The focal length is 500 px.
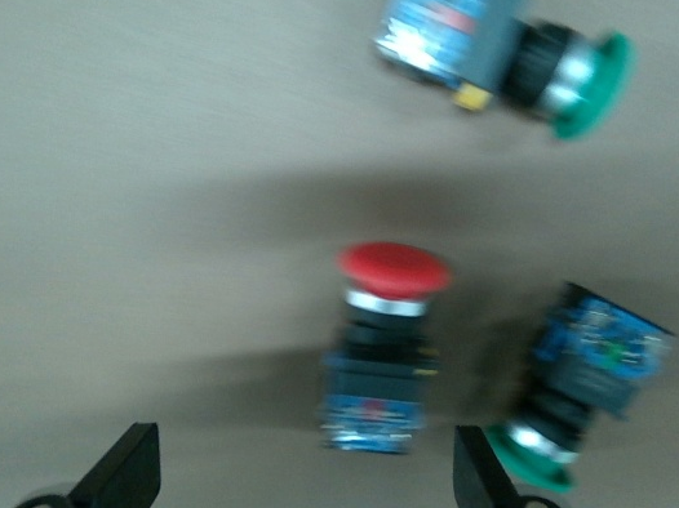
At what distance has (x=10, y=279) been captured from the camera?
205mm

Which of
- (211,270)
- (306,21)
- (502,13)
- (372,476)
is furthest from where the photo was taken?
(372,476)

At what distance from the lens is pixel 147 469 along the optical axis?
0.143 meters

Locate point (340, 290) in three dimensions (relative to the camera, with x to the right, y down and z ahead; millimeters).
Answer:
(0, 15, 211)

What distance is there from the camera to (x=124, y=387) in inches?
8.58

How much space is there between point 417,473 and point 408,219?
0.393 ft

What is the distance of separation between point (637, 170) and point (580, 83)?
2.41 inches

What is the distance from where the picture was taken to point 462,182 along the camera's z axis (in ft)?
0.660

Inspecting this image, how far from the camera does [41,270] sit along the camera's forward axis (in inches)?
8.03

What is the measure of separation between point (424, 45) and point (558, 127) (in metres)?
0.059

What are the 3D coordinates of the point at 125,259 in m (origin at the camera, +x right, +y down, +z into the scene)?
(-0.087, 0.002, 0.204)

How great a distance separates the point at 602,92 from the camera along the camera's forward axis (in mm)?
161

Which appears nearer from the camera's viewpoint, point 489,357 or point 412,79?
point 412,79

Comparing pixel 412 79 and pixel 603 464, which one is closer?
pixel 412 79

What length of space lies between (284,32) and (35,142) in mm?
105

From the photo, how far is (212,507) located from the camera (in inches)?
9.20

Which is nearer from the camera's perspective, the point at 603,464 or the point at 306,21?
the point at 306,21

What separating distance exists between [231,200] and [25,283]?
9.3 centimetres

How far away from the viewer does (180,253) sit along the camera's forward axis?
0.204 meters

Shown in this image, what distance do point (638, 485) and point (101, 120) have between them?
287mm

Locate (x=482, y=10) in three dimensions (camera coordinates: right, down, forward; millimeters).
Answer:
(46, -78, 159)

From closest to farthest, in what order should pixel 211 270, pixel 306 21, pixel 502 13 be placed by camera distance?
pixel 502 13
pixel 306 21
pixel 211 270

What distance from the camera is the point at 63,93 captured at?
18.8 centimetres
